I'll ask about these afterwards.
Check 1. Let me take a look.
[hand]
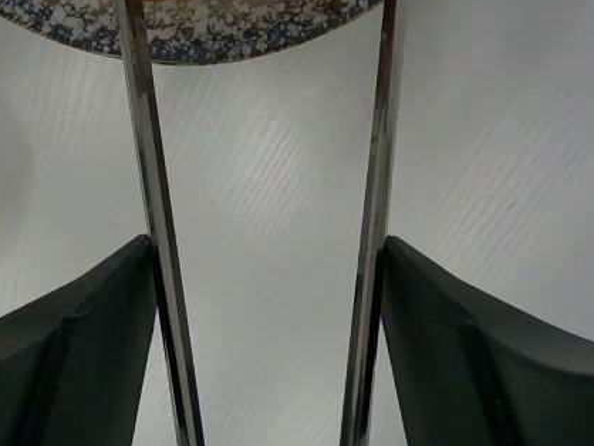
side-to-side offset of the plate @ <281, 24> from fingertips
Right 0.6 cm
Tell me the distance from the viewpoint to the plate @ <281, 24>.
Approximately 20.7 cm
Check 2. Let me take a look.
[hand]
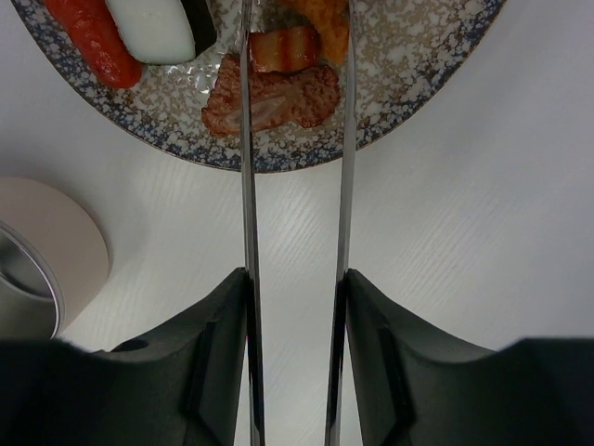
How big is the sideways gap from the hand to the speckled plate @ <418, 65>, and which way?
Right 6.6 cm
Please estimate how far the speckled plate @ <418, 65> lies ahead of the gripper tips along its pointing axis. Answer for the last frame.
Approximately 11.1 cm
